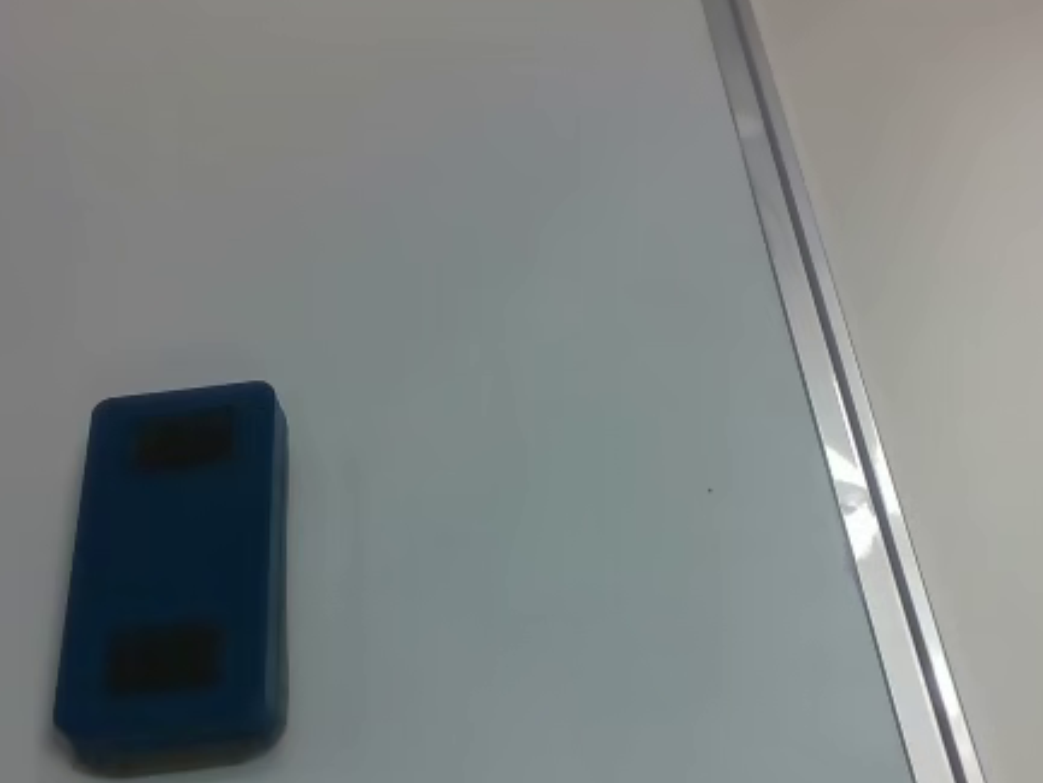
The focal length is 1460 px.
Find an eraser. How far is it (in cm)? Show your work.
Pixel: (177, 572)
Opposite edges: (71, 578), (285, 578)
Apparent span = 285 - 71 = 214 px
Physical span ≈ 5.7 cm
Depth = focal length * physical span / apparent span = 1460 * 5.7 / 214 = 38.9 cm
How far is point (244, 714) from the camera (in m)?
0.373
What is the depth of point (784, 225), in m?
0.503
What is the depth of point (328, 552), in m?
0.428
